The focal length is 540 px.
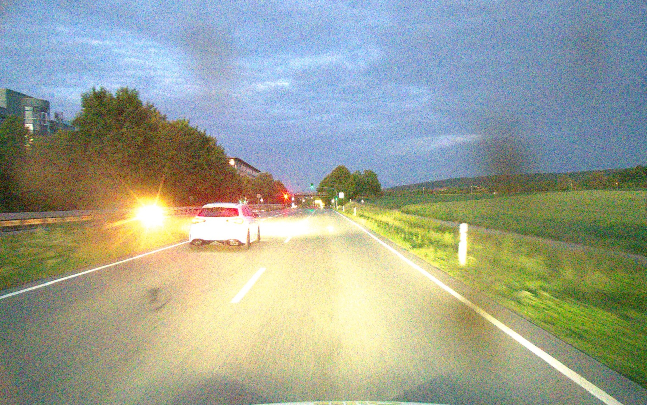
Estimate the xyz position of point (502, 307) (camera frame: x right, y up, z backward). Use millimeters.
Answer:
(2514, -1501, -7890)

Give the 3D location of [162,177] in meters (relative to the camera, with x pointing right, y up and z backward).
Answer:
(-21.60, 2.74, -70.54)

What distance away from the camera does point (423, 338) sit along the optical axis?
6.14 m

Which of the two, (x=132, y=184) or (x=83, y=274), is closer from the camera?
(x=83, y=274)

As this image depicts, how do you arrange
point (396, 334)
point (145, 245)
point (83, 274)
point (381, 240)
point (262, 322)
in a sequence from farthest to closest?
point (381, 240)
point (145, 245)
point (83, 274)
point (262, 322)
point (396, 334)

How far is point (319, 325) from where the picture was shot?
6752 millimetres

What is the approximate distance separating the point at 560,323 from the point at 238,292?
16.1ft

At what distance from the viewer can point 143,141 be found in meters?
54.0

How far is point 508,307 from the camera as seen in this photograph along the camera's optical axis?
7.95 meters

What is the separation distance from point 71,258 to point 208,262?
120 inches

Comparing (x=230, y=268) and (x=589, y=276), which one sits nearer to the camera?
(x=589, y=276)

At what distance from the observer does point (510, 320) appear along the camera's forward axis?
7091 millimetres

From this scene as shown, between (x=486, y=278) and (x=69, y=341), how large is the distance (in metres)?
8.00

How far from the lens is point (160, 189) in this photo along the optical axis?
68373mm

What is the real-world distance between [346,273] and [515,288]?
3.41 m

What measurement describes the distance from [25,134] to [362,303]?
59.0m

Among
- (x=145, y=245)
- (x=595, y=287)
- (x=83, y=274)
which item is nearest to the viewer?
(x=595, y=287)

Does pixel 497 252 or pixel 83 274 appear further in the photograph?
pixel 497 252

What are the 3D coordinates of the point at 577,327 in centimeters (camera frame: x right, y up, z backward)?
(302, -148, -661)

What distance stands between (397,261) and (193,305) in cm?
706

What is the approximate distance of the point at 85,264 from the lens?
41.3 feet

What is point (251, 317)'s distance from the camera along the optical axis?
23.3 feet

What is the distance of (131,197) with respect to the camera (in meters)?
57.9
